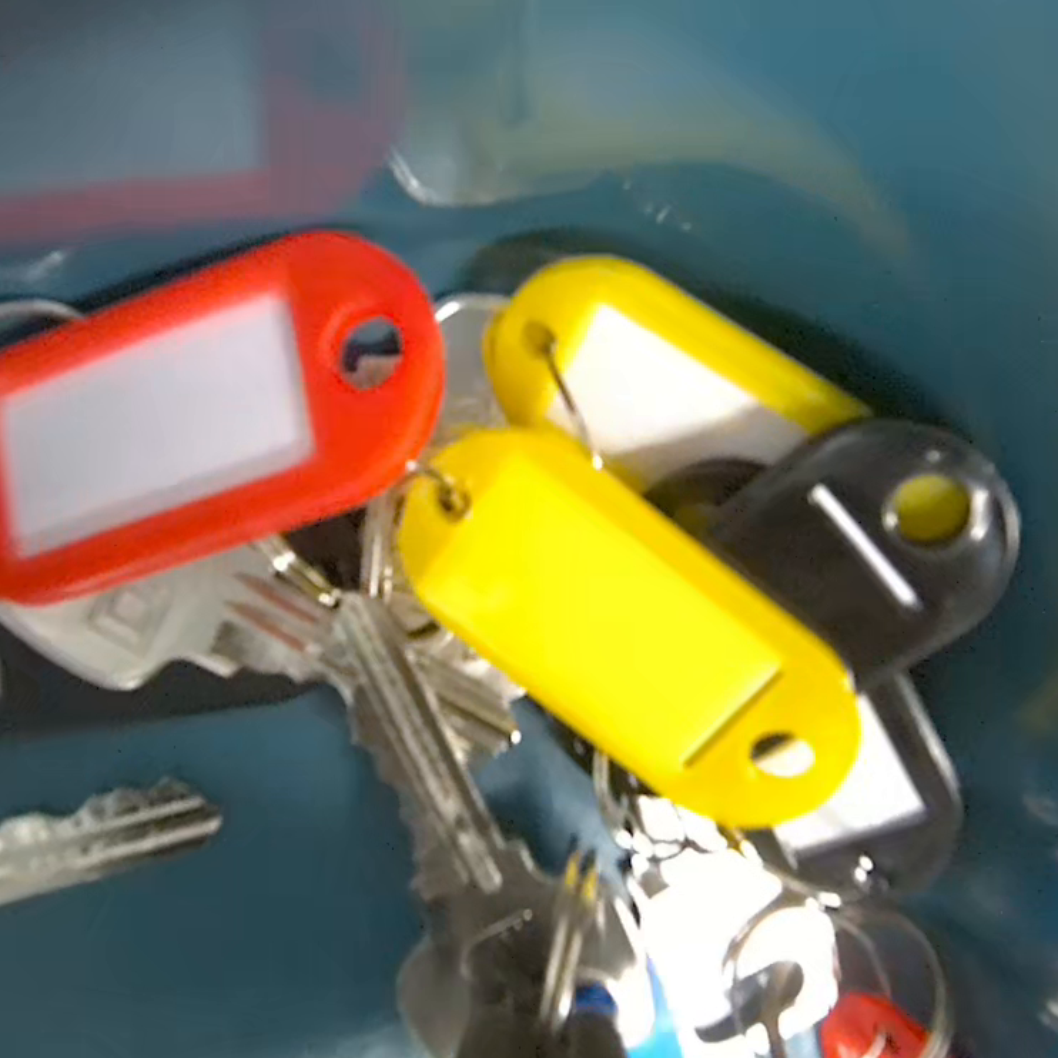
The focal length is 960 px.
Q: Moving the red tag at (187, 425) which way, left or right, would make it less off-centre in the picture?
[A] right
[B] left
A: [A] right
Q: If the arm picks up the yellow-tagged key at (548, 561) and sets it down on the red tag at (187, 425), is its sideways motion in the image leftward?
[A] yes
[B] no
A: [A] yes
